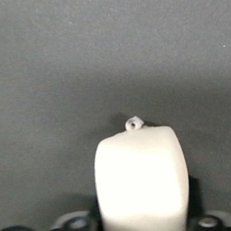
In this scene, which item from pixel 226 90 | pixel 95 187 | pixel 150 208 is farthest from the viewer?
pixel 95 187

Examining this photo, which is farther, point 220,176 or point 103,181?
point 220,176

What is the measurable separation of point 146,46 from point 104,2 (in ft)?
0.083

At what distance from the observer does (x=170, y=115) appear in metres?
0.150

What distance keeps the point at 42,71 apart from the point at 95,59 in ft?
0.078

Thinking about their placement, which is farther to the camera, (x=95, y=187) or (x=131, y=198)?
(x=95, y=187)

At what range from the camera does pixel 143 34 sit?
0.469 ft

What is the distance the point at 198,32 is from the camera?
0.457 feet

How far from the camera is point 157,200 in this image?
0.403 feet

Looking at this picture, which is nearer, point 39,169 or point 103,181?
point 103,181

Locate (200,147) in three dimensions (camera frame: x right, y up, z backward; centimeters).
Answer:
(3.9, -1.5, -15.2)

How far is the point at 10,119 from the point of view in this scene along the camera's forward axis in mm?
161

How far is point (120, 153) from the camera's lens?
13.1 cm

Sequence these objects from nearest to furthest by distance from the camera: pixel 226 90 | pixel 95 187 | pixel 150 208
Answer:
pixel 150 208 → pixel 226 90 → pixel 95 187

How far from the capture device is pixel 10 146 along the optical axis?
6.47 inches

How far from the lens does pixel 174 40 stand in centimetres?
14.2

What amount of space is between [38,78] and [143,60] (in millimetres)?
47

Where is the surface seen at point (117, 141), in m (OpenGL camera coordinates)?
(0.001, -0.010, -0.135)

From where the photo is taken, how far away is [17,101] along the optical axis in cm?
15.8

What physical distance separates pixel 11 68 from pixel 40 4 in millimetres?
30

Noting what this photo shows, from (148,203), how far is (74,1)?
0.286ft

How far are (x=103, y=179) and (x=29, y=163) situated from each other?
50 mm

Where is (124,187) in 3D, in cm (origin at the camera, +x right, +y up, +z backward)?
(0.4, -2.6, -12.5)
